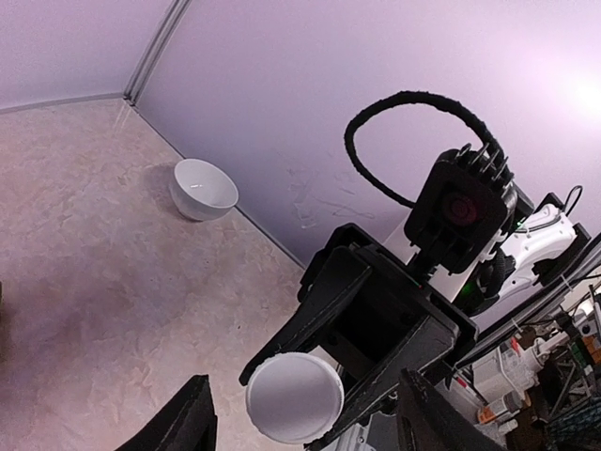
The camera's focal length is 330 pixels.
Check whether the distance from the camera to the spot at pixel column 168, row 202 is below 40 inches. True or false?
true
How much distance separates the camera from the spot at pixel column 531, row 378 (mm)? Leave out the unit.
667
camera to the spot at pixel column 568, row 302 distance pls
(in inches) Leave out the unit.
21.9
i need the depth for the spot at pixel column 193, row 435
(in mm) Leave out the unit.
77
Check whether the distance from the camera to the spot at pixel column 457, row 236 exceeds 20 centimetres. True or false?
false
